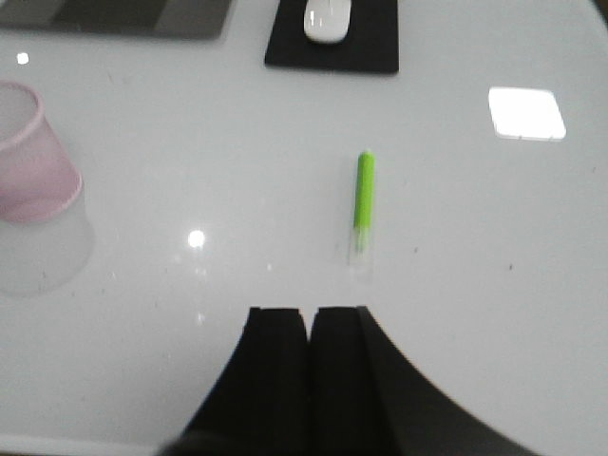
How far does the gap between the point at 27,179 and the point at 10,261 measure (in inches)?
2.93

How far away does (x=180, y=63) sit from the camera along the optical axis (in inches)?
21.49

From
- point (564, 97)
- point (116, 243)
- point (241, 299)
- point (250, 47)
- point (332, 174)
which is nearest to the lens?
point (241, 299)

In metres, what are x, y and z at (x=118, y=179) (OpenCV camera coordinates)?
(-0.181, -0.037, 0.447)

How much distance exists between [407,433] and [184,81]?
1.696 ft

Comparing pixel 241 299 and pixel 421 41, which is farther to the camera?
pixel 421 41

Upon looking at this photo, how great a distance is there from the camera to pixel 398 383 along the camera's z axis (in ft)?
0.274

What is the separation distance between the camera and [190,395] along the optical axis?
0.331m

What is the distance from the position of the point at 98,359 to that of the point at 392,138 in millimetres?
328

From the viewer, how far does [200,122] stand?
489mm

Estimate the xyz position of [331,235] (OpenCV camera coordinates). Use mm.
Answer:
(20, 15, 405)

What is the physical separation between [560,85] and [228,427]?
1.817 ft

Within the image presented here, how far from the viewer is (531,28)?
572mm

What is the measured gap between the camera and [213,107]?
501 millimetres

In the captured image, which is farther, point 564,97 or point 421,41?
point 421,41

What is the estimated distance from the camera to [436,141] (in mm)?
467

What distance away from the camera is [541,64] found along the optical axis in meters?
0.532

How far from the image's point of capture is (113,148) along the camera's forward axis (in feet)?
1.543

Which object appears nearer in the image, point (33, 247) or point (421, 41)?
point (33, 247)

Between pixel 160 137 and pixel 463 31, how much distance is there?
0.380 metres

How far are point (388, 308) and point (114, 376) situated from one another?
209 millimetres

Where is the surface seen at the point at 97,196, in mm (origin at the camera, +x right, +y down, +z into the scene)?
(-196, -20, 436)

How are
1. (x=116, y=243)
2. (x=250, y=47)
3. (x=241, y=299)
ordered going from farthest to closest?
1. (x=250, y=47)
2. (x=116, y=243)
3. (x=241, y=299)
